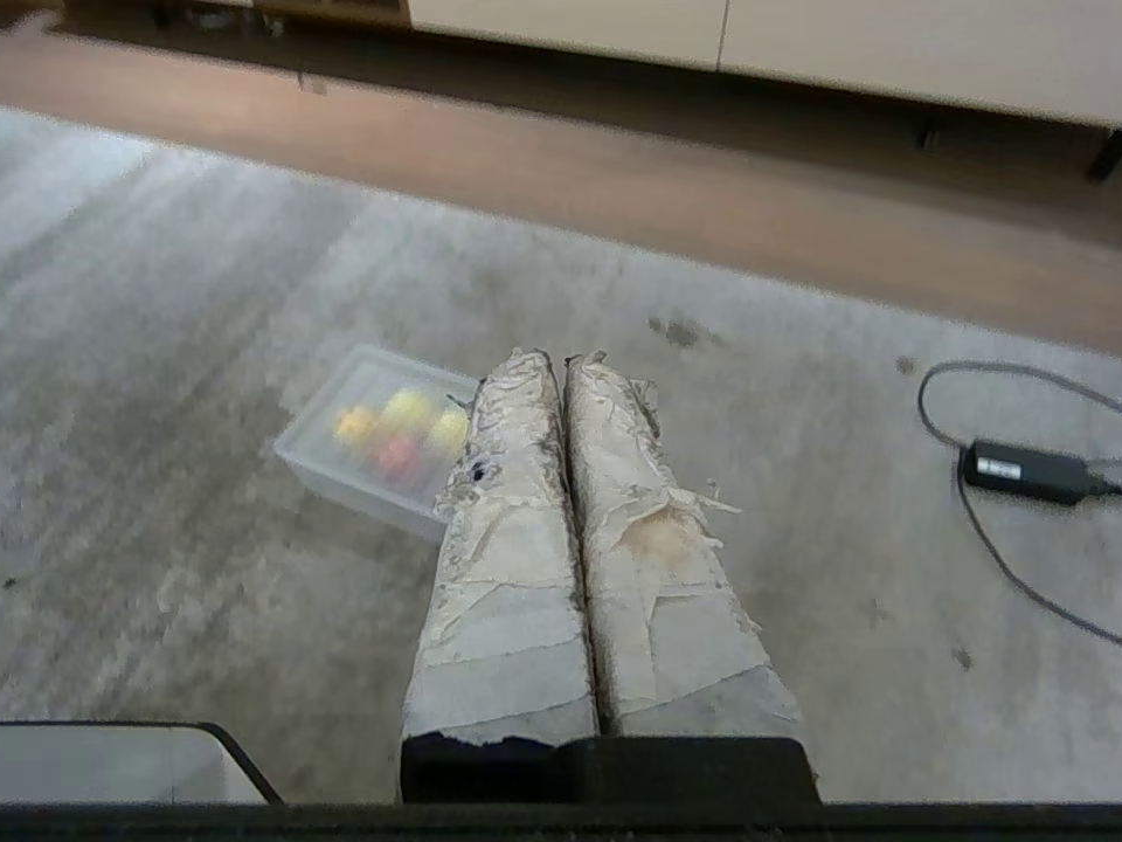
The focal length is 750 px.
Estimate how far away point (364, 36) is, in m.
1.62
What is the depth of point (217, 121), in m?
1.44
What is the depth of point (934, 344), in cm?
93.9
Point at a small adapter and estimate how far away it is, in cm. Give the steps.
Location: (1023, 471)
Edges: (961, 459), (1108, 488)
Size in the image = sqrt((1108 - 961)**2 + (488 - 459)**2) = 150 px
Physical size ~ 15.1 cm
Distance = focal length * physical size / size in the image = 750 * 15.1 / 150 = 75.5 cm
